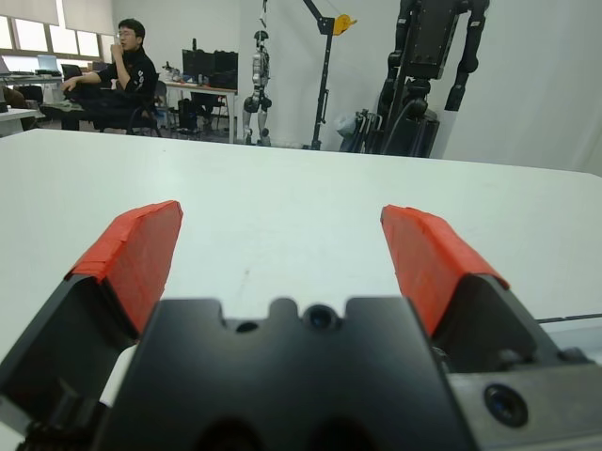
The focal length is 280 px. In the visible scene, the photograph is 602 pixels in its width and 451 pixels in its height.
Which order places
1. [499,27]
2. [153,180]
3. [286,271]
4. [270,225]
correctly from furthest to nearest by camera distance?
[499,27]
[153,180]
[270,225]
[286,271]

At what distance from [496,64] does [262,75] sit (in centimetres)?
185.6

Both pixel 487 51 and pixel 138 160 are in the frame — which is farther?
pixel 487 51

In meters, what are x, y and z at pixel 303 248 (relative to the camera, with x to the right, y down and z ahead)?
(0.019, 0.011, 0.266)

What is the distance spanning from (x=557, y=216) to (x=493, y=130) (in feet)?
8.312

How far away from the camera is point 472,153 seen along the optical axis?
2.485 metres

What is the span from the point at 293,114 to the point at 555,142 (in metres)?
2.255

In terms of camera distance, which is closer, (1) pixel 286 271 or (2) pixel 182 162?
(1) pixel 286 271

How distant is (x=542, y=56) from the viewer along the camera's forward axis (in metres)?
2.092

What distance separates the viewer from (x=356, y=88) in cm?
261.0

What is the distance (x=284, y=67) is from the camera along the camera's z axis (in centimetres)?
261.0

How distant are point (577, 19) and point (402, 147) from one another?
167.4 cm

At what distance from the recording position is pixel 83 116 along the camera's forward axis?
6.786ft

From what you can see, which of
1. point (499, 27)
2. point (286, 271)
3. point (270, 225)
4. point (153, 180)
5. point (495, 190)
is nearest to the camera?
point (286, 271)

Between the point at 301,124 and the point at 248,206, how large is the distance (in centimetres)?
268.7

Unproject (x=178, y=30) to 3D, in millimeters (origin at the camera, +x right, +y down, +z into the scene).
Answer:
(-1112, -2187, 2982)

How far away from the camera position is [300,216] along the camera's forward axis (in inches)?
13.03

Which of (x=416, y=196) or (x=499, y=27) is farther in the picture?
(x=499, y=27)

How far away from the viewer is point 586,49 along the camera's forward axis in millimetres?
1999

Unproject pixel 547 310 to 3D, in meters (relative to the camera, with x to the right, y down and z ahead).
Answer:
(0.209, 0.058, 0.219)

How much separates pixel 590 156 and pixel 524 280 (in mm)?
3205

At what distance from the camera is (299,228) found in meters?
0.303

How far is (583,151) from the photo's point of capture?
2287 mm
